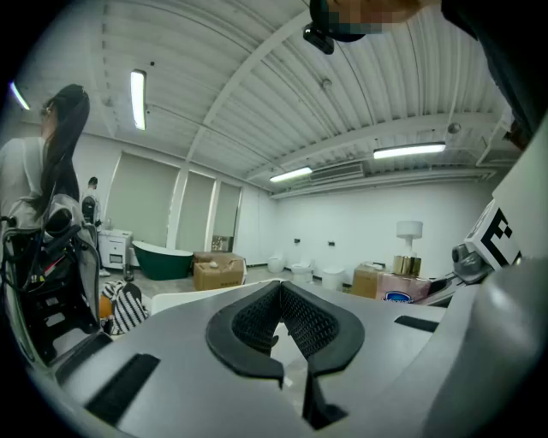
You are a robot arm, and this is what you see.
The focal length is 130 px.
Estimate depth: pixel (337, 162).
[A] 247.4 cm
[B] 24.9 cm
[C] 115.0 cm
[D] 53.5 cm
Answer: A
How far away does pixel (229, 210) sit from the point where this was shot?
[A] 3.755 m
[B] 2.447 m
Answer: A
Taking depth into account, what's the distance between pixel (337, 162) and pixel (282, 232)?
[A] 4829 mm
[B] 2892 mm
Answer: B
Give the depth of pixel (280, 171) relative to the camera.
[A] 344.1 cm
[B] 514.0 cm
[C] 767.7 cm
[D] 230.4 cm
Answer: A
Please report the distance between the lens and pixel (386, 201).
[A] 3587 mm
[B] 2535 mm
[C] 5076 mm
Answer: B
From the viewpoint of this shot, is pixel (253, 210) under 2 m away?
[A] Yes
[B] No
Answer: B
